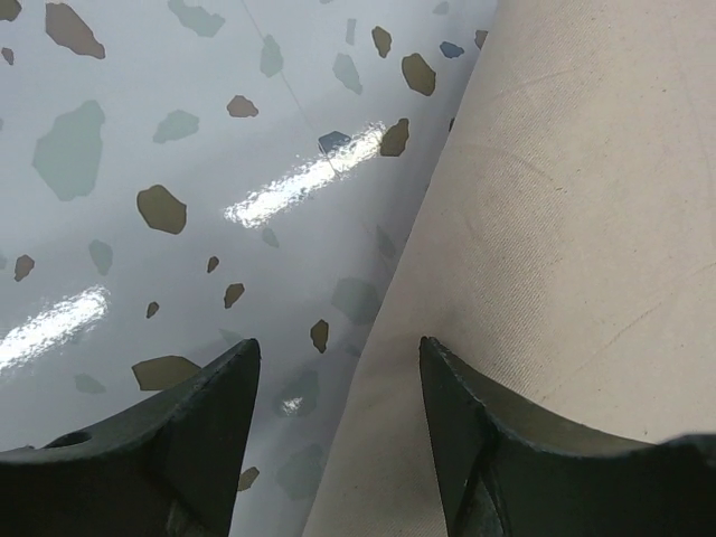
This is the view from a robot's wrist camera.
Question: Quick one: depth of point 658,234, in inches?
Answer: 6 inches

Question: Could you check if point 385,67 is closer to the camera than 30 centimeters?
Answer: yes

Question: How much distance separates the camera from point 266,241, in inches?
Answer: 7 inches

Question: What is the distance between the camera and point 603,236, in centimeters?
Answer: 14 centimeters

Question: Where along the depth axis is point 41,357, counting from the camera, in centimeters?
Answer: 15 centimeters

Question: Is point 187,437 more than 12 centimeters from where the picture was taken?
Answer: no

